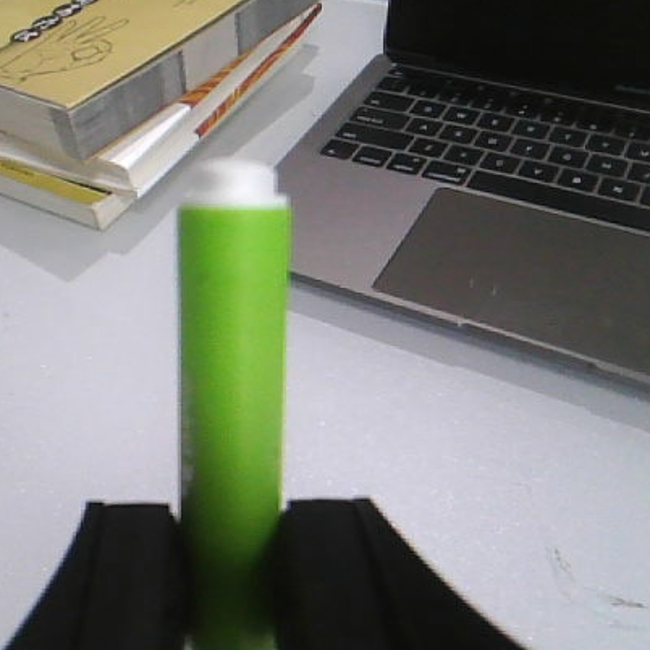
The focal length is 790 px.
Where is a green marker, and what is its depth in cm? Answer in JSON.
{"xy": [233, 219], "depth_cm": 9.3}
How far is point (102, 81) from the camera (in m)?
0.379
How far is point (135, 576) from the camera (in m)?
0.095
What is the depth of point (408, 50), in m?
0.492
